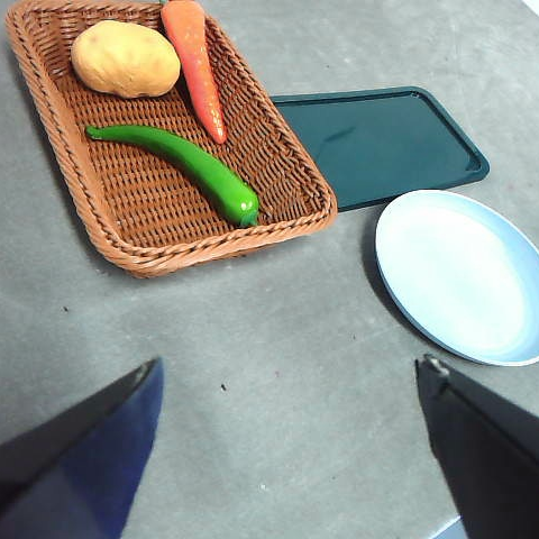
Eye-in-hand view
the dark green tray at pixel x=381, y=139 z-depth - 596 millimeters
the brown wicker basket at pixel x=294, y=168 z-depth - 441 millimeters
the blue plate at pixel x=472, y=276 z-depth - 516 millimeters
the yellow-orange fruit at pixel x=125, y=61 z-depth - 438 millimeters
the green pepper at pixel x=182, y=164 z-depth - 432 millimeters
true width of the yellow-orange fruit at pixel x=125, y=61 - 63 millimeters
